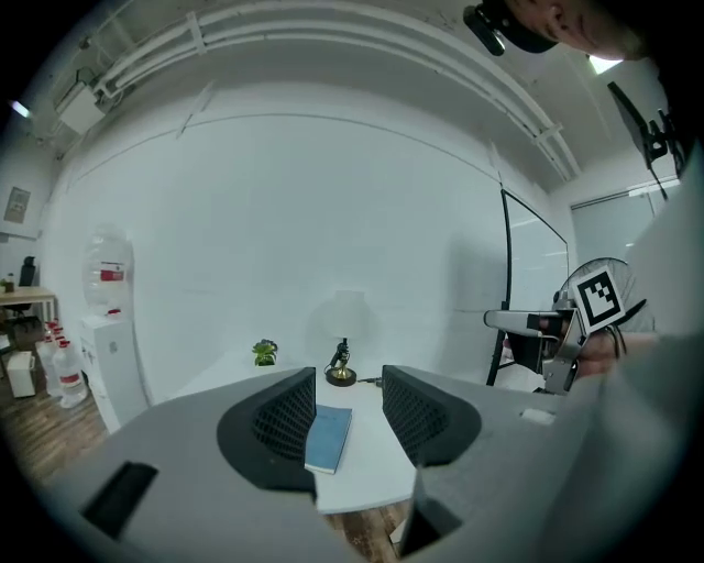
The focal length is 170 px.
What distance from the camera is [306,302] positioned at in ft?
2.456

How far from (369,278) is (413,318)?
1.070 ft

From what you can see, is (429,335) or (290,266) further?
(429,335)

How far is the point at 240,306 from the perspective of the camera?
27.10 inches

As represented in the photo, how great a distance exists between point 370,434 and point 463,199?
1.368 meters

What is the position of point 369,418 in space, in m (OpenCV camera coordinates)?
(0.052, 0.429, 0.426)

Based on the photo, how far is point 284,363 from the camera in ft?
2.337

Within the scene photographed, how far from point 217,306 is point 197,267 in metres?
0.226

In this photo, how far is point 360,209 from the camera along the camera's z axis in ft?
2.676

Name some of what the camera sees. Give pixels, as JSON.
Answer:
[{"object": "notebook", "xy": [327, 437]}]

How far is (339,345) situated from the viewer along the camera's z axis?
0.656m

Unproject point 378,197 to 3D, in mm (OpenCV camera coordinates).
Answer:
(144, -452, 838)

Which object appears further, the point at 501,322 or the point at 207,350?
the point at 207,350

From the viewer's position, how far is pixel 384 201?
843 millimetres

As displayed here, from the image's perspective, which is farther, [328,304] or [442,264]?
[442,264]

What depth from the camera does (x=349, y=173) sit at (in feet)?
2.667

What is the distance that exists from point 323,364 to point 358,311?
1.131 ft

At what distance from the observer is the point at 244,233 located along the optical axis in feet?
2.313
